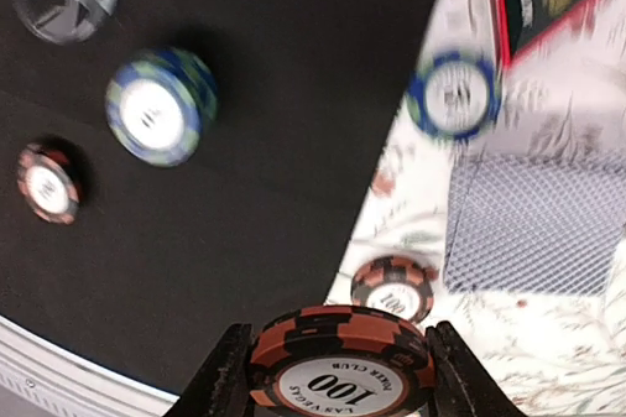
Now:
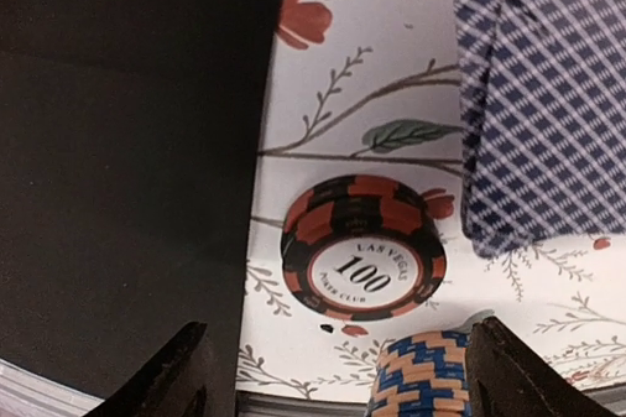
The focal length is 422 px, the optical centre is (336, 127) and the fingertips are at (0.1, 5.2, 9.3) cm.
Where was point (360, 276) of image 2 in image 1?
[391, 304]
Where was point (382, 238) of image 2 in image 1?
[405, 285]
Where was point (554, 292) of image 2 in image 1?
[494, 331]
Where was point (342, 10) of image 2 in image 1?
[400, 183]
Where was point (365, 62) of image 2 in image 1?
[406, 206]
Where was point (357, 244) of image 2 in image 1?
[392, 288]
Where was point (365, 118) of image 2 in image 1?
[402, 230]
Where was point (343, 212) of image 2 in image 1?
[388, 272]
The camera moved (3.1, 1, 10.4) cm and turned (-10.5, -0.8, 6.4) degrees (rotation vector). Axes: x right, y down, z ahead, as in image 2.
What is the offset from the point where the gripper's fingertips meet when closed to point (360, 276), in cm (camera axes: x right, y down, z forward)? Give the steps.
Same point in image 1: (391, 304)
Lens distortion: too large to triangulate
Estimated depth ≈ 9.6 cm
Right of the camera ≈ 0.6 cm
Down from the camera ≈ 3.6 cm
From the fingertips = (right, down, depth) − fingertips = (0.6, 3.6, 9.6) − (0.1, 5.2, 9.3) = (0.5, -1.6, 0.3) cm
Would closing now pinch that exact spot? maybe
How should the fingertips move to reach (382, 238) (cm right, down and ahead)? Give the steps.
Same point in image 1: (405, 285)
Lens distortion: too large to triangulate
Estimated depth ≈ 9.0 cm
Right of the camera = (x − centre x) × depth / focal length = (382 − 336) × 9.0 / 422 = 1.0 cm
Down from the camera = (y − centre y) × depth / focal length = (238 − 127) × 9.0 / 422 = 2.4 cm
From the fingertips = (right, down, depth) − fingertips = (1.0, 2.4, 9.0) − (0.1, 5.2, 9.3) = (0.9, -2.8, -0.3) cm
Would closing now pinch that exact spot? no
